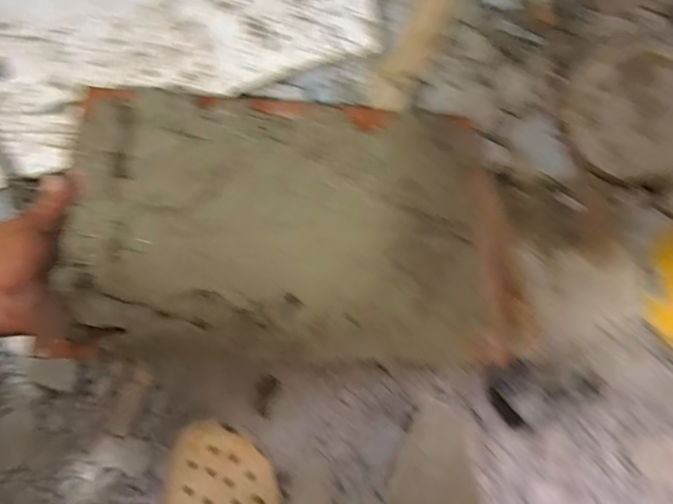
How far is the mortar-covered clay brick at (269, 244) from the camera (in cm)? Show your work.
Edge pixels: (56, 271), (532, 302)
True span ≈ 43.4 cm
Apparent span = √((532 - 56)² + (302 - 271)²) = 477 px
Focal length ≈ 480 px
Depth = focal length · true span / apparent span = 480 · 43.4 / 477 = 43.7 cm
